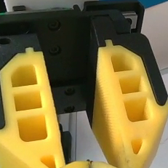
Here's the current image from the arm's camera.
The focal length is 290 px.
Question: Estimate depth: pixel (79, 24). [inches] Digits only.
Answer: 5.7

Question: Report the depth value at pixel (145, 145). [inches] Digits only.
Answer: 4.4

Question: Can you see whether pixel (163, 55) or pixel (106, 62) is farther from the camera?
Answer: pixel (163, 55)

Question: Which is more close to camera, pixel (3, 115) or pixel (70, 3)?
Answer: pixel (3, 115)

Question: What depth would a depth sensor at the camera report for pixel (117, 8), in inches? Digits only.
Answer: 6.4

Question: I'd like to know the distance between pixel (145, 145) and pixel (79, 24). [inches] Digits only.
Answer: 2.7

